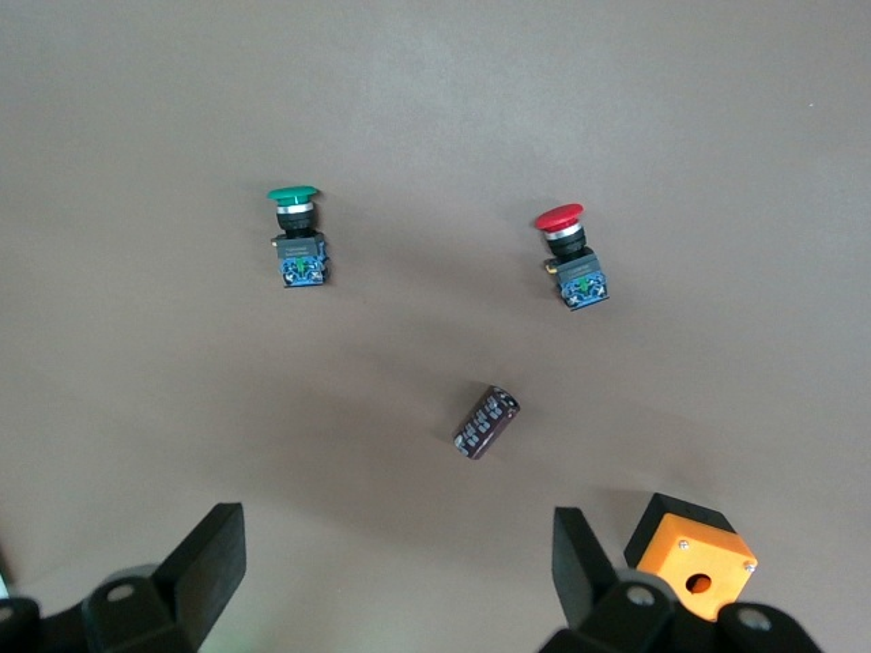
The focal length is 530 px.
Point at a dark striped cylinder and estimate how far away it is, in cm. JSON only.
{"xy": [486, 419], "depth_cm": 45.7}
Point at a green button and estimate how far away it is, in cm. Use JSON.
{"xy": [296, 241], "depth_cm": 41.9}
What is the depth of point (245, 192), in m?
0.439
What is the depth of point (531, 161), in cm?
41.7
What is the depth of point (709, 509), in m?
0.493
